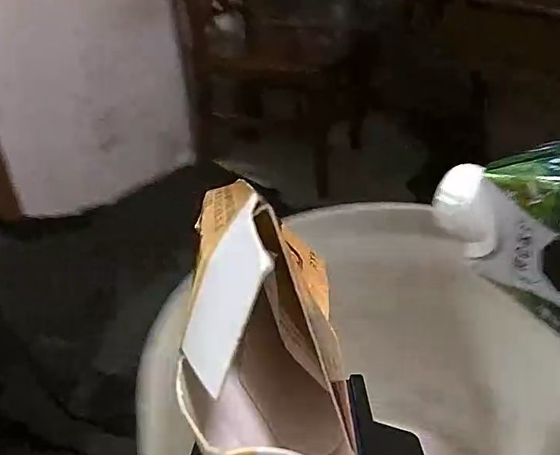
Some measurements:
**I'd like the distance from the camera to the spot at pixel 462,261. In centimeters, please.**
29.2 cm.

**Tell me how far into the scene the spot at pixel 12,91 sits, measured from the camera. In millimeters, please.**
842 mm.

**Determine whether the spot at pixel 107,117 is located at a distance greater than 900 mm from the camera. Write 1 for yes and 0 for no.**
1

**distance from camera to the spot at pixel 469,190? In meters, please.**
0.155 m.

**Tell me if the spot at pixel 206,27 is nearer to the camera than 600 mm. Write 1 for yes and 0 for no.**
0

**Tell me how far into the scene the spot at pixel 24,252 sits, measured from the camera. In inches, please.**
30.0 in.

